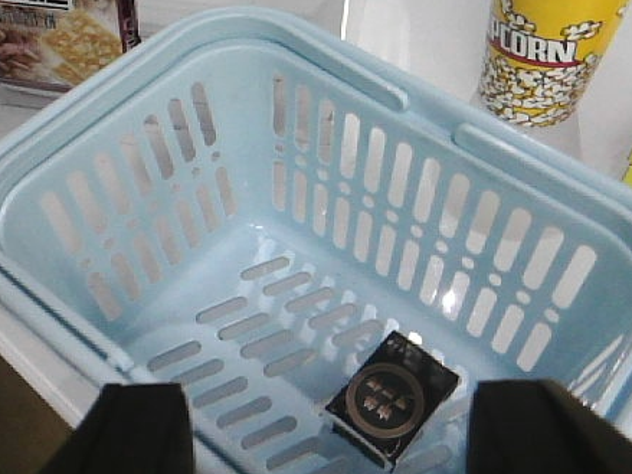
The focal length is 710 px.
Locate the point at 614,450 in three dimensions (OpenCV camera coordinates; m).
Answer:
(0.037, 0.026, 0.087)

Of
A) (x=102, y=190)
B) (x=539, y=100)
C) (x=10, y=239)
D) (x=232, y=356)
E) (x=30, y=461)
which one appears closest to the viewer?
(x=10, y=239)

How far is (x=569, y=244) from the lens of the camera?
1.205 feet

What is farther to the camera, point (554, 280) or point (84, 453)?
point (554, 280)

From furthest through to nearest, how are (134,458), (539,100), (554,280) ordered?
(539,100) > (554,280) > (134,458)

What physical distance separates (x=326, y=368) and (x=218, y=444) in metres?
0.214

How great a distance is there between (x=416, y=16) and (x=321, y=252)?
311 mm

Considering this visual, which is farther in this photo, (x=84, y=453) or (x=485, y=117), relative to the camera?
(x=485, y=117)

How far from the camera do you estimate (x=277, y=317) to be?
0.506 meters

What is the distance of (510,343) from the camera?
0.451 m

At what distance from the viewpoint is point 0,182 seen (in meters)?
0.353

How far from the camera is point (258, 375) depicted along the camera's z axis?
48.0 cm

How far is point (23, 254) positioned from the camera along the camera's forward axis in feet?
1.193

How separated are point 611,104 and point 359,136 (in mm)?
325

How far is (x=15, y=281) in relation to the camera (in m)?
0.321

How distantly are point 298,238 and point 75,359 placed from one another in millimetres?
263

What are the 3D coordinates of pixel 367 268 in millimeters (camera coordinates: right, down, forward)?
(37, 23, 507)

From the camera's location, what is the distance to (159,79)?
1.347 ft

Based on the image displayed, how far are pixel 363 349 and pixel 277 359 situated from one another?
0.060 m

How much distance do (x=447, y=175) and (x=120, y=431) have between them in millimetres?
319

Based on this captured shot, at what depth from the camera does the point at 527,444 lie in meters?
0.095

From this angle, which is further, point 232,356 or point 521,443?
point 232,356

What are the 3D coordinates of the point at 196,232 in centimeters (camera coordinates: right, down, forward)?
(-8.6, -0.3, 50.7)
